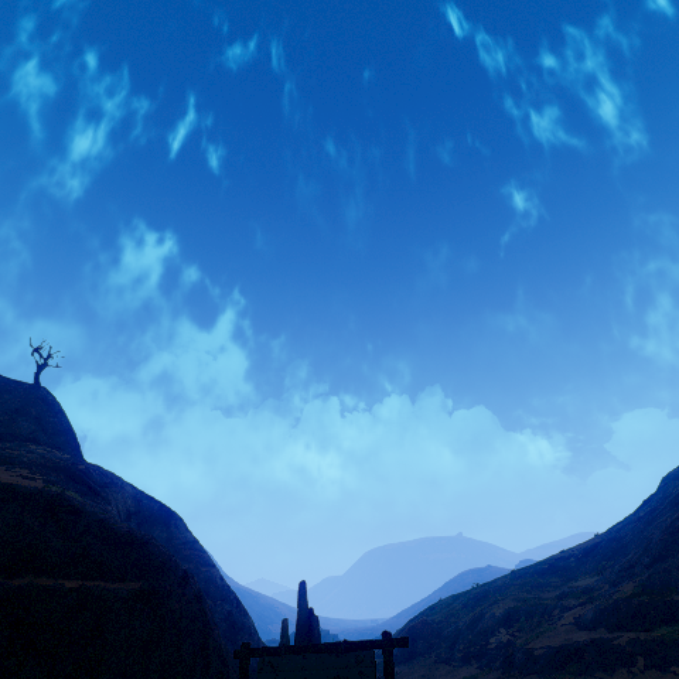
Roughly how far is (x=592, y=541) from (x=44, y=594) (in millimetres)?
47752

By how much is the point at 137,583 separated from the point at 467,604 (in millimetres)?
36429

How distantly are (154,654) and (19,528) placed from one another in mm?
5230

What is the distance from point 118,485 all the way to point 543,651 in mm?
25509

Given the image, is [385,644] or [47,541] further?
[47,541]

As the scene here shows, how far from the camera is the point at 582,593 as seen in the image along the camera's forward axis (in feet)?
87.5

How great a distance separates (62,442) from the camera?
33.7 meters

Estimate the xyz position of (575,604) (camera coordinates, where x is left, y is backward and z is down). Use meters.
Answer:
(-14.32, -25.82, 16.12)

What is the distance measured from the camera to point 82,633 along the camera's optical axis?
9.90m

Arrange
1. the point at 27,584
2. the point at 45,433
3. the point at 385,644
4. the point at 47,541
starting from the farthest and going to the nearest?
the point at 45,433, the point at 47,541, the point at 27,584, the point at 385,644

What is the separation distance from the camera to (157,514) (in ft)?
105

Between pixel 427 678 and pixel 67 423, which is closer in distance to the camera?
pixel 427 678

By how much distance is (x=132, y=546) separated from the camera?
14641 millimetres

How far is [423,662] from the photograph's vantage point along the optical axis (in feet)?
99.9

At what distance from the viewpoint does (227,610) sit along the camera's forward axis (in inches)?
1134

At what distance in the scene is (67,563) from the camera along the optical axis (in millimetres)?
12701

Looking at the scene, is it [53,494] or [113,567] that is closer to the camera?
[113,567]

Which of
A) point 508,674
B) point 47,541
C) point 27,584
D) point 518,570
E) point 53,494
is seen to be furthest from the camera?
point 518,570

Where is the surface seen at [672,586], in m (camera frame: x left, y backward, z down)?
(-15.96, -20.17, 11.85)

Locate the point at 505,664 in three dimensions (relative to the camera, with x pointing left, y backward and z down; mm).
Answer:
(-8887, -22708, 17301)

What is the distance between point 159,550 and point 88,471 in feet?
45.6

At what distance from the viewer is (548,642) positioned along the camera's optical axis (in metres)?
21.4

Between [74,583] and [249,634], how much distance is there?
22.9 m
